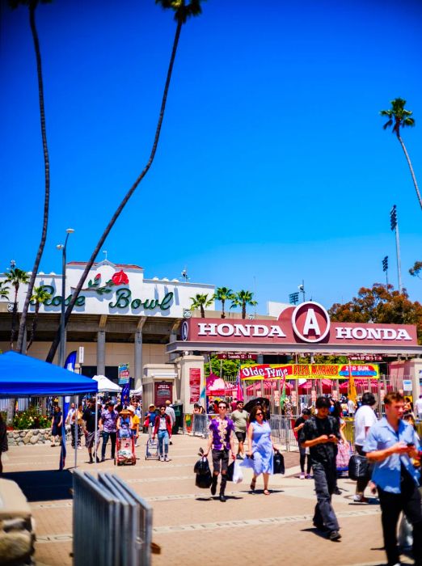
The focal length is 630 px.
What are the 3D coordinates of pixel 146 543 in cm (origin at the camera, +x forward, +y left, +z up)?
(467, 47, -192)

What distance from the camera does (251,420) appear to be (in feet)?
39.3

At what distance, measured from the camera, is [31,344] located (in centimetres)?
6619

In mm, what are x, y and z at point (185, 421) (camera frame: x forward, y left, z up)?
(31297, 1256, -6839)

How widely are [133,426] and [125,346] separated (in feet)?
161

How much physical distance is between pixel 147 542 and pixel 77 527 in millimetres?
1709

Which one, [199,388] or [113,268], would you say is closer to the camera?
[199,388]

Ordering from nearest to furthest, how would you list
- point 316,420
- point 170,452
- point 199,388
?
point 316,420 → point 170,452 → point 199,388

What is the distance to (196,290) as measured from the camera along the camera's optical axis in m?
68.5

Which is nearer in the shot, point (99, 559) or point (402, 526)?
point (99, 559)

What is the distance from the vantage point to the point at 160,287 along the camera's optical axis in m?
66.0

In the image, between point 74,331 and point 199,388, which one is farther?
point 74,331

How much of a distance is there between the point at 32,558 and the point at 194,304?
6045 cm

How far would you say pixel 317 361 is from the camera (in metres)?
62.4

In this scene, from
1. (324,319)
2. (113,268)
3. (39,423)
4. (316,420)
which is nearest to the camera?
(316,420)

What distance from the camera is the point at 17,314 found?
199ft

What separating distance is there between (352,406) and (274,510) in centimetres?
1796

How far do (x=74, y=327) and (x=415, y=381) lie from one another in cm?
3634

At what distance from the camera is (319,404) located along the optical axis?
8891 mm

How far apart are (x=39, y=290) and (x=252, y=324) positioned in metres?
24.9

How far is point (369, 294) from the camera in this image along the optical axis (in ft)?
229

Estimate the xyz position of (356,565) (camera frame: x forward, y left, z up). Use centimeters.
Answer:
(679, -156, -302)

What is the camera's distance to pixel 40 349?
66438 mm
